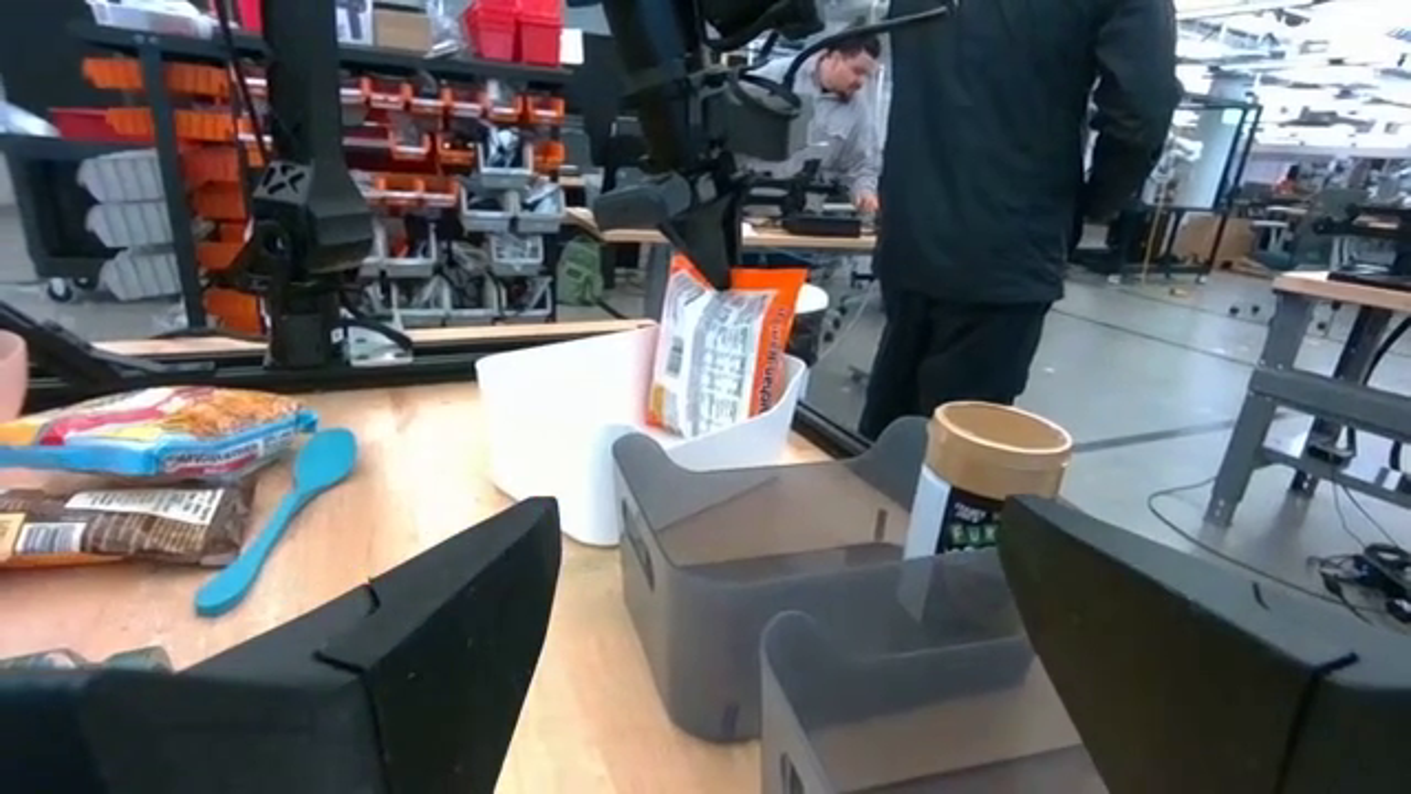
Which direction of camera yaw, left or right, would bring the brown lid closer to the middle of the image?
Right

Which image half, left or right, should the arm drop a lid in so it shares a side with the brown lid?
Right

